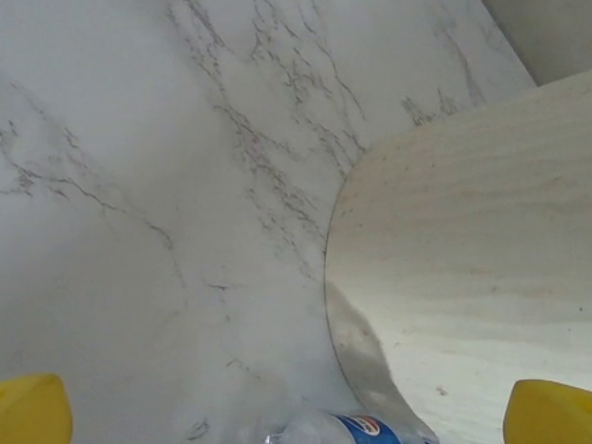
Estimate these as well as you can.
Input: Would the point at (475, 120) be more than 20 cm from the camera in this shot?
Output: yep
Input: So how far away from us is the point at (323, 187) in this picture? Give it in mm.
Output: Close to 329 mm.
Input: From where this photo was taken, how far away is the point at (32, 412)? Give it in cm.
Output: Somewhere near 8.1 cm.
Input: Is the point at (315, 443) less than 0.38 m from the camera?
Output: yep
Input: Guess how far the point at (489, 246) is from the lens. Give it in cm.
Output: 24.0 cm or so.
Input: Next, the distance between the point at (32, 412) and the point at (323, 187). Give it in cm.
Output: 26.0 cm
